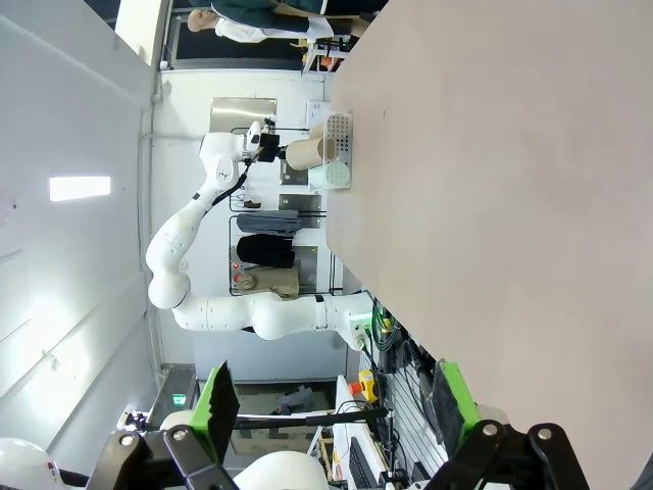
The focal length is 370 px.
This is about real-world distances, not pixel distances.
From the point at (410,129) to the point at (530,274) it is 0.33 metres.
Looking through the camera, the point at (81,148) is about 2.22 metres away.
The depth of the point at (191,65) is 3.71 metres.
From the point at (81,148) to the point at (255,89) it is 2.22 metres.
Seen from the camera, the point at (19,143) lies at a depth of 1.47 metres.
